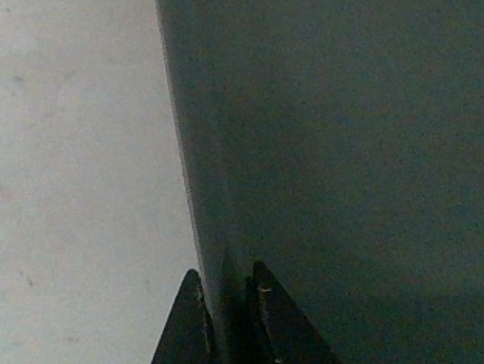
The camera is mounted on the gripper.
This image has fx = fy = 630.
(1) Guess how far the tray seen at (x=435, y=152) is from the lens.
Solution: 12.5 centimeters
(2) From where this photo was taken, how far away is the spot at pixel (x=317, y=283)?
Solution: 10.9 centimeters
(3) Find the depth of the spot at pixel (x=229, y=36).
Solution: 13.5 centimeters
(4) Roughly how much farther back than the spot at pixel (x=139, y=292) is the spot at pixel (x=16, y=37)?
Solution: 5.3 centimeters
(5) What's the depth of the spot at pixel (x=257, y=235) in this frame?
Solution: 11.2 centimeters
(6) Along the viewing direction, how far away is the spot at pixel (x=322, y=299)?
Solution: 10.8 centimeters
(7) what is distance of the spot at pixel (x=334, y=132) to the camera
Solution: 12.5 centimeters
